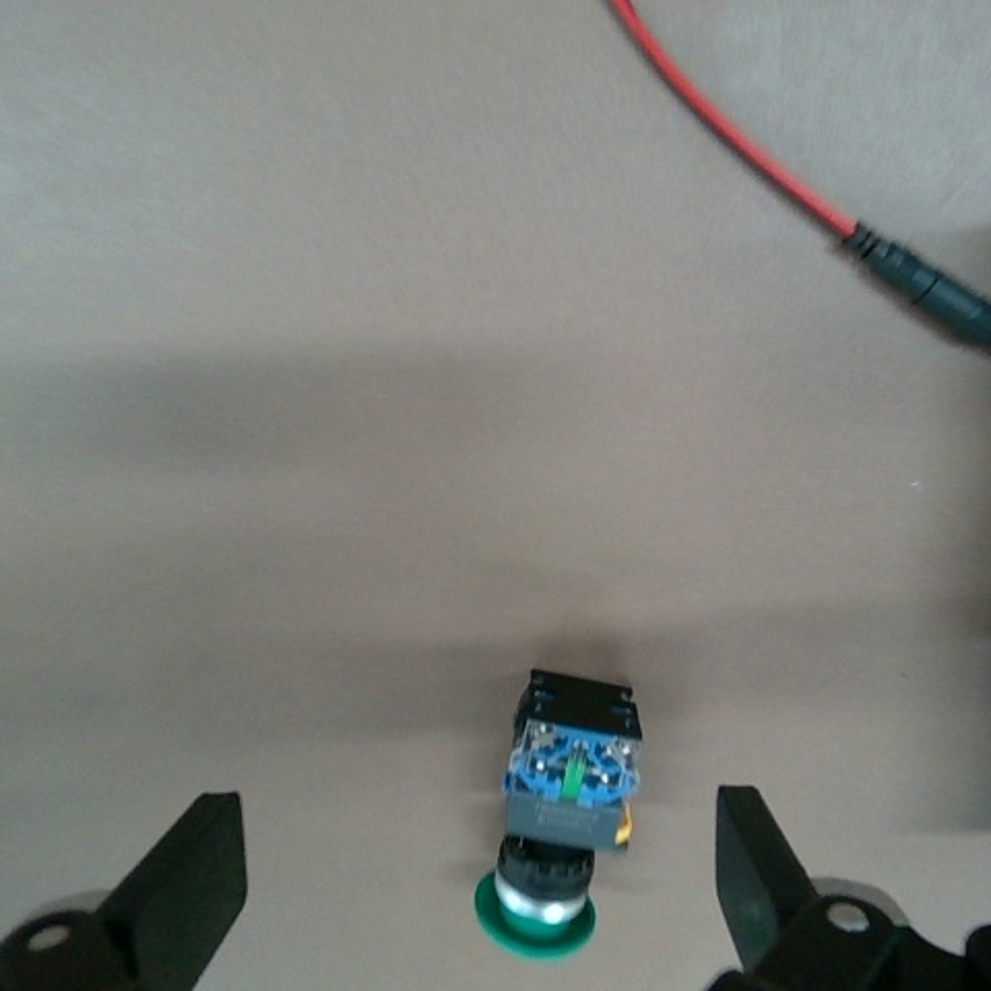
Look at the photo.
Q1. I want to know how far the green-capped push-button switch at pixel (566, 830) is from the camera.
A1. It's about 225 millimeters away.

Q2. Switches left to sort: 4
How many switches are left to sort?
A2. There are 4 switches left to sort.

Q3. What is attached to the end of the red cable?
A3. Connector

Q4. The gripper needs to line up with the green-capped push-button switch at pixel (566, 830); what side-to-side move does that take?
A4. That's 19 millimeters right.

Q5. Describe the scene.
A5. A push-button switch with a green cap and a blue and black body lies on a plain grey-beige surface between two black gripper fingers. A red cable with a black connector runs across the upper right corner. Soft shadows fall across the surface.

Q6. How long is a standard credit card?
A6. A standard credit card is about 8.6 centimetres long.

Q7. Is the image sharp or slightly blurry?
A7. Blurry

